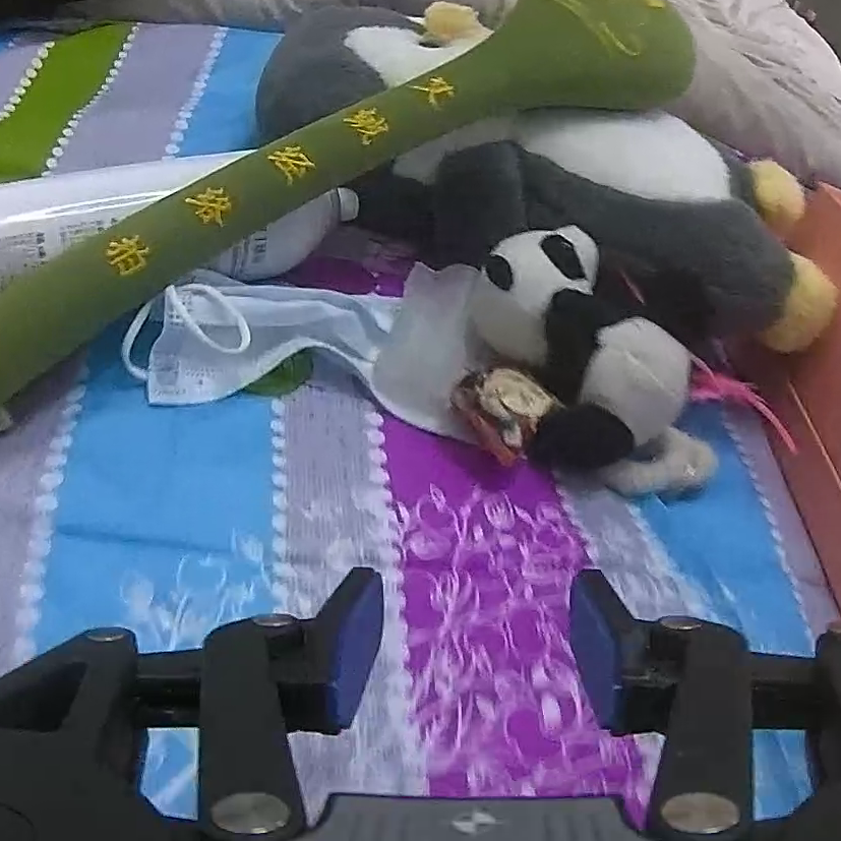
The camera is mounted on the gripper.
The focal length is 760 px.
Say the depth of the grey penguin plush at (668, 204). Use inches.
About 13.5 in.

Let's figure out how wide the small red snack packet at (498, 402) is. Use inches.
About 1.4 in.

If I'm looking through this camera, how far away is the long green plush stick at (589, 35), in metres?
About 0.344 m.

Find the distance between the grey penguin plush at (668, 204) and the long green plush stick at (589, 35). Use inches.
About 3.8 in.

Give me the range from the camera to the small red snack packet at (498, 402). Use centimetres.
About 30.5 cm.

